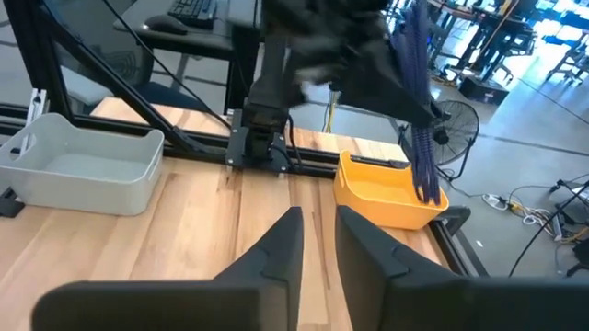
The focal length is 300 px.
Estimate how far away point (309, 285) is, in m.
0.44
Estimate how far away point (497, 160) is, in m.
2.76
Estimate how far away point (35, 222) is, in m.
0.42
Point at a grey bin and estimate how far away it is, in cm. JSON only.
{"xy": [76, 177], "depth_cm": 39.6}
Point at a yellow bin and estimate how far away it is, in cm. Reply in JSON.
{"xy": [373, 188], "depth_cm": 65.5}
